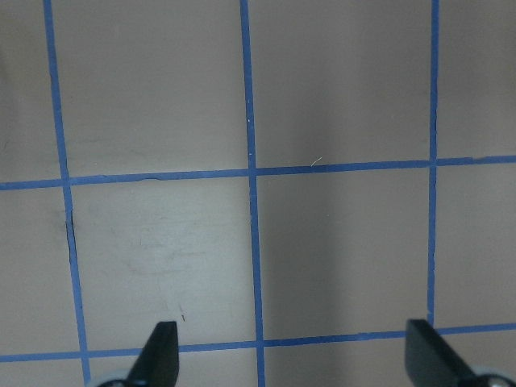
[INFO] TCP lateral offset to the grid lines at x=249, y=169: Left by 27 millimeters
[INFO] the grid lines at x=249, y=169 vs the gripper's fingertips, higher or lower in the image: Higher
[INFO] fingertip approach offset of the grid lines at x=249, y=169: 335 millimeters
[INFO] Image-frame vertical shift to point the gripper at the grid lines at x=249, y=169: Up
